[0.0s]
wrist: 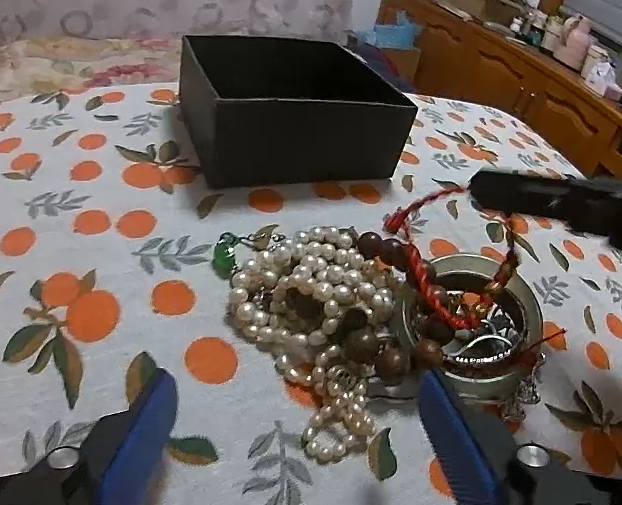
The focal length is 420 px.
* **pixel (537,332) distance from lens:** 17 centimetres
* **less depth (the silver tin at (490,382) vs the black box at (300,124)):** the silver tin
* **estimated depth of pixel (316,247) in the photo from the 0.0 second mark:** 19 centimetres
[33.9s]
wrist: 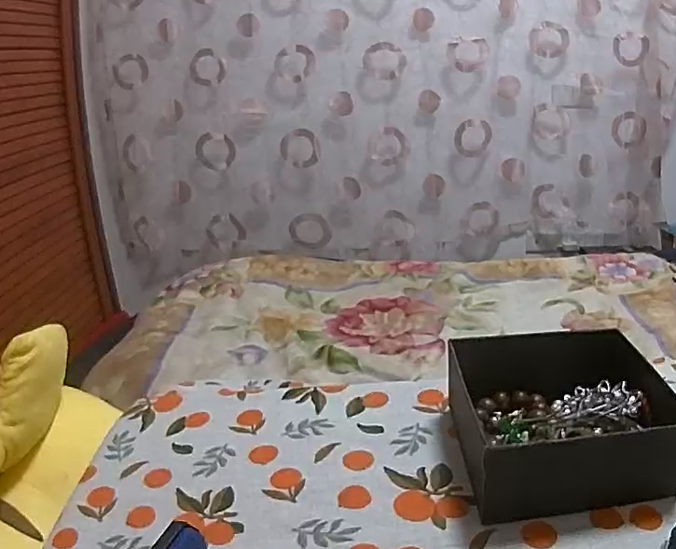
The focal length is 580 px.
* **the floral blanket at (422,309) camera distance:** 127 centimetres
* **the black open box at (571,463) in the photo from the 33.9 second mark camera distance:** 28 centimetres
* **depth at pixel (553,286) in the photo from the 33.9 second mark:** 134 centimetres
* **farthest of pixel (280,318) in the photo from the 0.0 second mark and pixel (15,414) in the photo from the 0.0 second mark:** pixel (280,318) in the photo from the 0.0 second mark
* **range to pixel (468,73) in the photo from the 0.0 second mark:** 161 centimetres
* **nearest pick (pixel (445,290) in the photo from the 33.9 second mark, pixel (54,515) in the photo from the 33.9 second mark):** pixel (54,515) in the photo from the 33.9 second mark
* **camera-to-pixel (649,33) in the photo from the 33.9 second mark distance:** 187 centimetres
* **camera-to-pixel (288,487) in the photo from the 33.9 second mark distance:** 35 centimetres
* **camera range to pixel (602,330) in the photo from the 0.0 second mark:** 22 centimetres
